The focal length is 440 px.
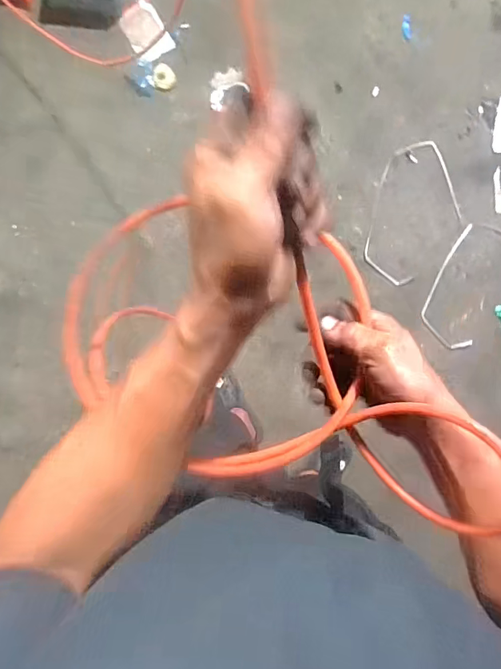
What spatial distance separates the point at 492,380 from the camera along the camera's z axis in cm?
123.9

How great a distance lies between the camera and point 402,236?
1284 millimetres

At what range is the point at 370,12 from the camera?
141.4 centimetres

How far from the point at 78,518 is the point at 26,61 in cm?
154.7

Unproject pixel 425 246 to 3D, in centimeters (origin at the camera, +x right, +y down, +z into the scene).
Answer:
(51.9, -25.7, 128.4)

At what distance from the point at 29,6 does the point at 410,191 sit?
1203mm

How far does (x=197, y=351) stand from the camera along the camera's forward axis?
0.254 meters

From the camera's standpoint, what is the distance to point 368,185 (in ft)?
4.210

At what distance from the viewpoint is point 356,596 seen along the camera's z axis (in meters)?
0.302

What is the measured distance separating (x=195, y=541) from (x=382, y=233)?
1141 millimetres

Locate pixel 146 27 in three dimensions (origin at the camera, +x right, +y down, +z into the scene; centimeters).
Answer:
(-29.6, -88.2, 134.1)

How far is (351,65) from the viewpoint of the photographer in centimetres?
149.0

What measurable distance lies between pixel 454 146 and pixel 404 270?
0.402 meters

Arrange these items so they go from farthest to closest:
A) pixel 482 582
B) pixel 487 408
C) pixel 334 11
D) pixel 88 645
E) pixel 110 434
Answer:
pixel 334 11 → pixel 487 408 → pixel 482 582 → pixel 110 434 → pixel 88 645

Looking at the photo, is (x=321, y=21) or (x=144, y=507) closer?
(x=144, y=507)

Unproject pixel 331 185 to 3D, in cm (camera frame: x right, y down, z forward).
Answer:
(24.3, -43.8, 131.5)

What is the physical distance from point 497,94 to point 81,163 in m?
1.270

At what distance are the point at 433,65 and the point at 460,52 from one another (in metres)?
0.078

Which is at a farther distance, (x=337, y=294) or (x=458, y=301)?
(x=337, y=294)

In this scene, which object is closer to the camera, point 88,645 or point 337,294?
point 88,645

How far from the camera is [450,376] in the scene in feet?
4.190

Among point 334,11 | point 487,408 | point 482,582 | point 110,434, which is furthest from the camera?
point 334,11

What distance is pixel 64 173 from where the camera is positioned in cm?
145.5
